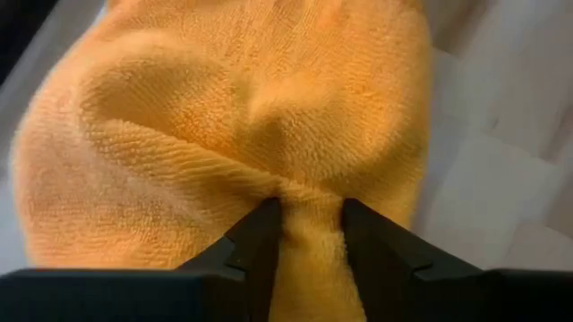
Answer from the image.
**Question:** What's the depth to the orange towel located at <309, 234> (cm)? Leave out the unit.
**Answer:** 9.9

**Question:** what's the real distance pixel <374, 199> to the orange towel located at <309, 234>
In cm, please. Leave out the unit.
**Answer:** 2.6

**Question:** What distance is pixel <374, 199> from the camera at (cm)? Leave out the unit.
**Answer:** 10.2

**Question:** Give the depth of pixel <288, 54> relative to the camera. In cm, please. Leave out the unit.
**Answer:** 11.1

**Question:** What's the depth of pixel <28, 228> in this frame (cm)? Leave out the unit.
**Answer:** 10.1

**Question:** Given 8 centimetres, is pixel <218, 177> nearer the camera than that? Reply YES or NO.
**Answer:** NO

